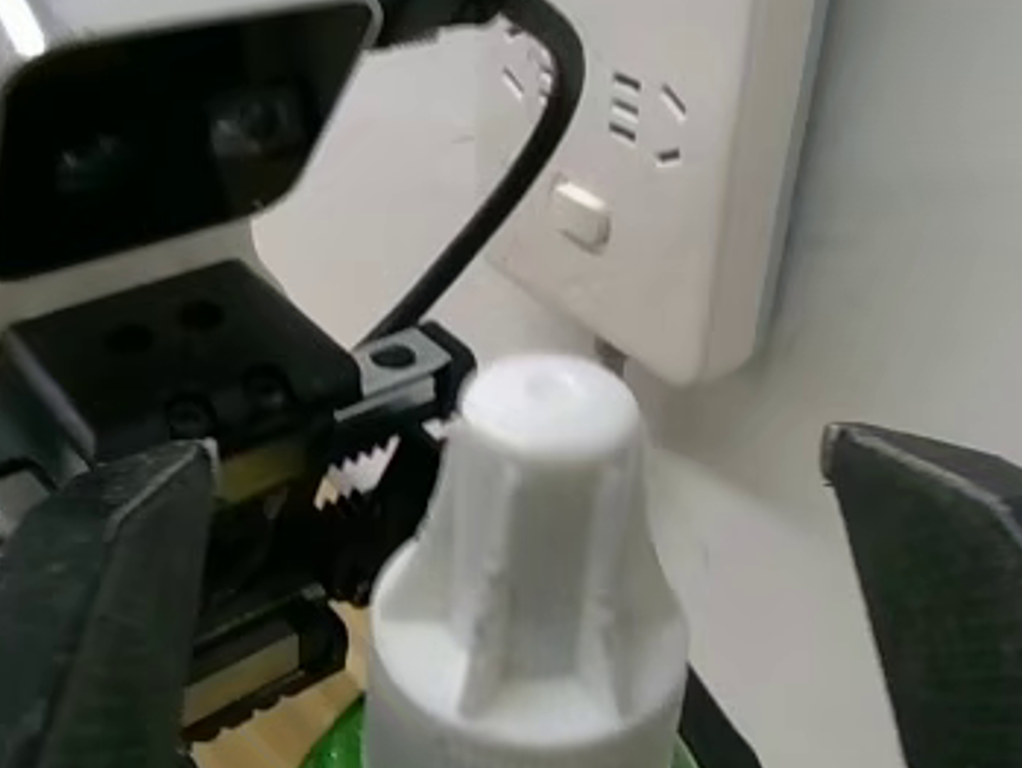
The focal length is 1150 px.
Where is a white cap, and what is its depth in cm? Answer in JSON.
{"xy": [528, 631], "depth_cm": 9.6}
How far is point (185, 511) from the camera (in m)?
0.093
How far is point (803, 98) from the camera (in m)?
0.250
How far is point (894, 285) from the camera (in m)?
0.272
